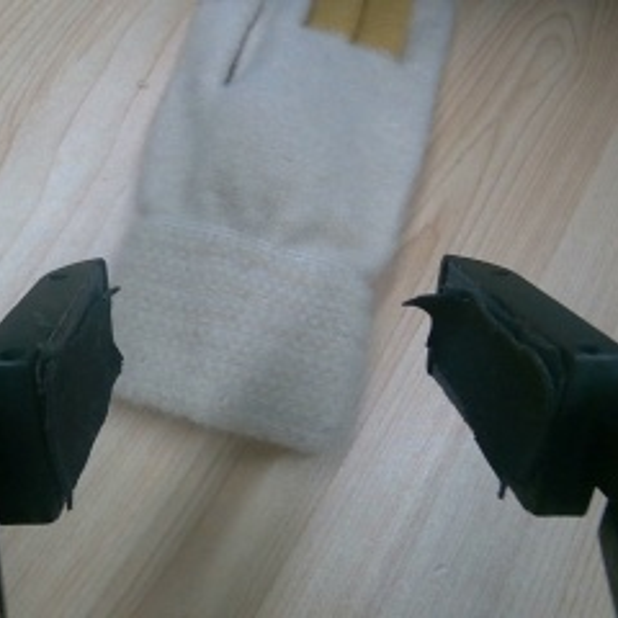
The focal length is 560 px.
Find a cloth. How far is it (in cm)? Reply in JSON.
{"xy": [287, 140], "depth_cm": 16.9}
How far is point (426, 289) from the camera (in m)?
0.181
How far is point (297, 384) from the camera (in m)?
0.155
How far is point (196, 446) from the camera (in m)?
0.159
